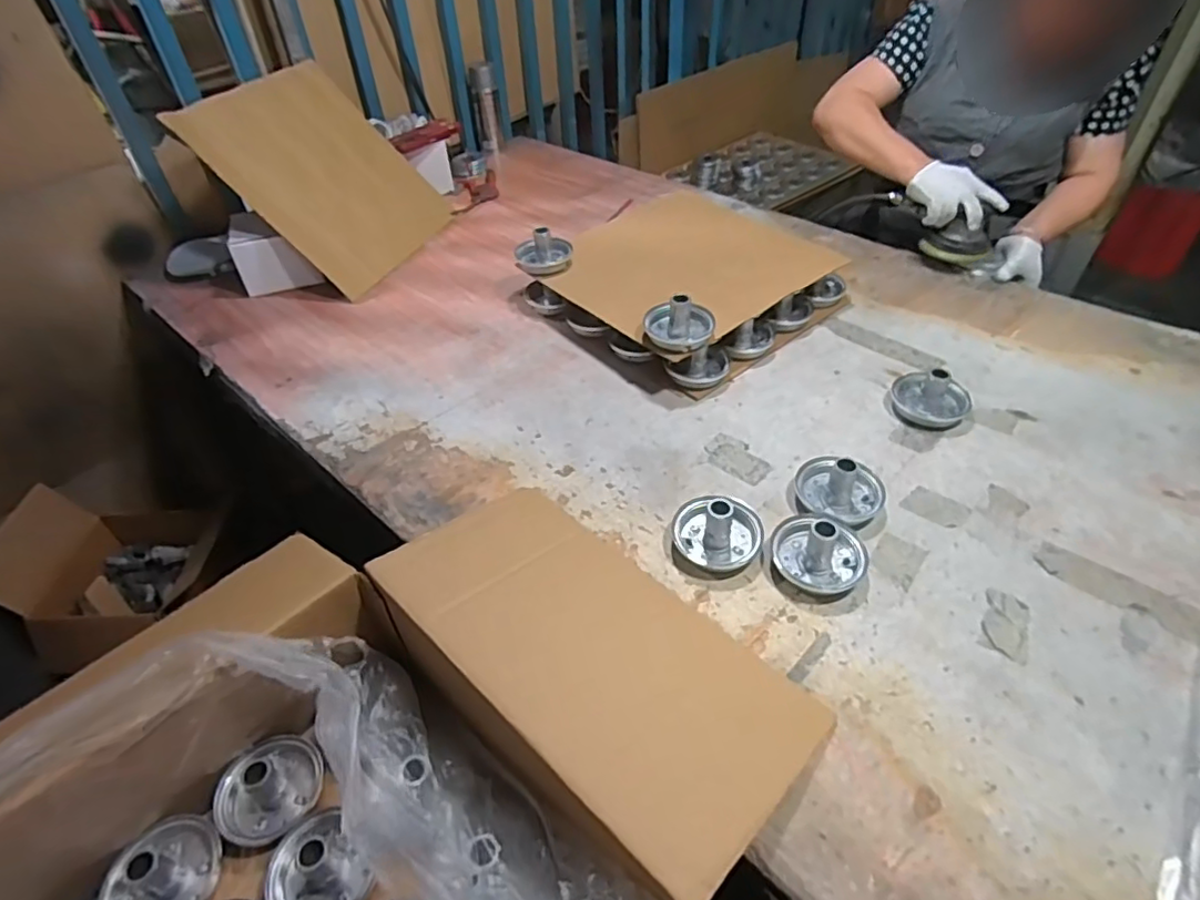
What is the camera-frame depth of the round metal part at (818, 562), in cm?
63.3
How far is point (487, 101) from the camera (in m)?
1.552
